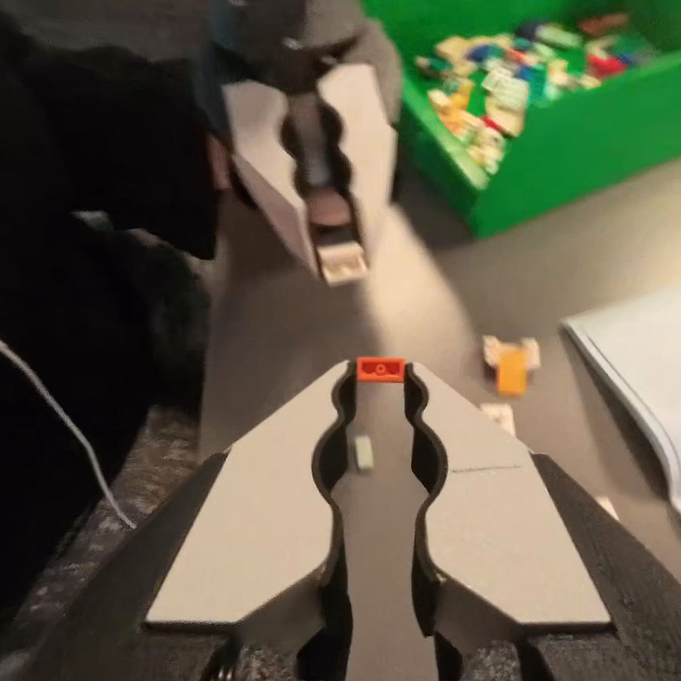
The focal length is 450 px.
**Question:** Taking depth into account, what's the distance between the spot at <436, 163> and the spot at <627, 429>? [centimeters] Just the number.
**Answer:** 20.6

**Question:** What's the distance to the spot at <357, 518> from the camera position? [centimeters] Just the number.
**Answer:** 23.0

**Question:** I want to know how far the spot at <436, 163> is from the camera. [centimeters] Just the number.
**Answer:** 31.1

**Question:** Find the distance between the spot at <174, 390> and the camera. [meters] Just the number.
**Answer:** 0.420

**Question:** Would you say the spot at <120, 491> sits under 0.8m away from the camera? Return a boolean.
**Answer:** true

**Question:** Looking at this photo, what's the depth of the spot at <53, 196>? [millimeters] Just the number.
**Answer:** 307

